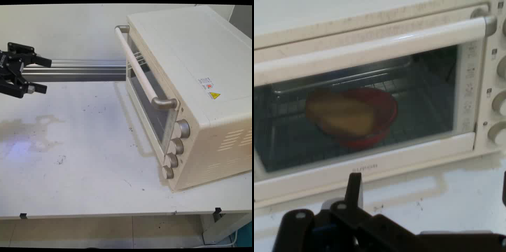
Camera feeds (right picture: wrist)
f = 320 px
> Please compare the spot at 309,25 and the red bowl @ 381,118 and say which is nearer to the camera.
That's the spot at 309,25.
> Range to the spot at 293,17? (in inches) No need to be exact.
About 16 in.
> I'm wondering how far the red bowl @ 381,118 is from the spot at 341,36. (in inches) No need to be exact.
Straight line: 6 in.
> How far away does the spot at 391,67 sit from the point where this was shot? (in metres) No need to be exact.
0.46 m.
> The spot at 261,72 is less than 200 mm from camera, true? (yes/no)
no
